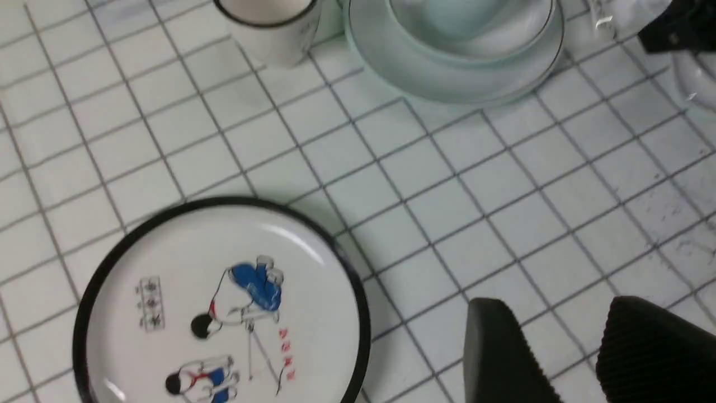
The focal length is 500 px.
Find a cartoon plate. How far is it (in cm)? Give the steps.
Pixel: (314, 263)
Endpoints: (82, 299), (366, 299)
Span in pixels = 366 − 82 = 284 px
Physical span ≈ 18.6 cm
Distance = focal length × physical span ÷ span in pixels = 500 × 18.6 ÷ 284 = 32.7 cm
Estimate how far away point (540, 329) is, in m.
0.36
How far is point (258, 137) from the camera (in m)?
0.40
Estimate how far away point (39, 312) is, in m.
0.35
